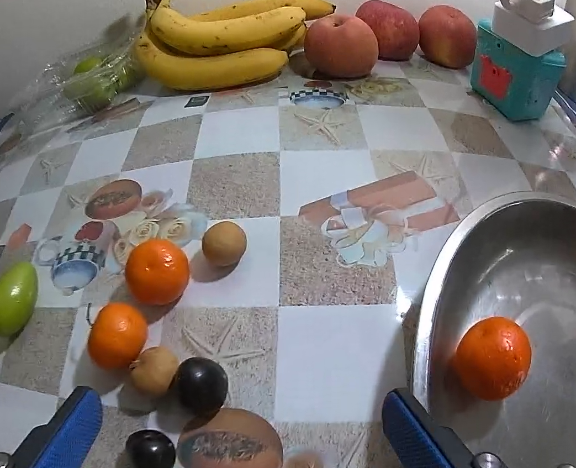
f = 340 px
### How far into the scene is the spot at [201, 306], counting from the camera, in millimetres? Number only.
182

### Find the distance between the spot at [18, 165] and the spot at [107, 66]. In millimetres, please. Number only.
154

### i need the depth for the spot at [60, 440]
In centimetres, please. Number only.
6.2

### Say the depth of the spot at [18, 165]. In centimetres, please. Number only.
29.8

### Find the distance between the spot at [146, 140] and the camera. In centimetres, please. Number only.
27.9

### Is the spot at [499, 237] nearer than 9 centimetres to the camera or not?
No.

